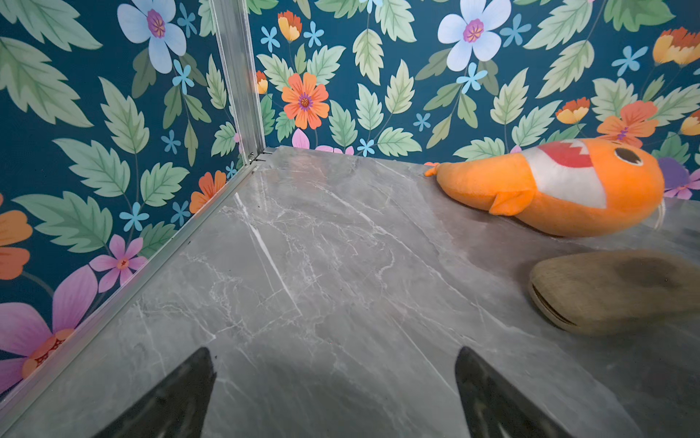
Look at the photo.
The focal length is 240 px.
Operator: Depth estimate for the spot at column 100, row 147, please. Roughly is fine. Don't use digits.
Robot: two hundred forty-three millimetres
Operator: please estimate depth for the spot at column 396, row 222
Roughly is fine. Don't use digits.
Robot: three hundred twelve millimetres
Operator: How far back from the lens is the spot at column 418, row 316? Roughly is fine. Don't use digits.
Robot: two hundred fourteen millimetres
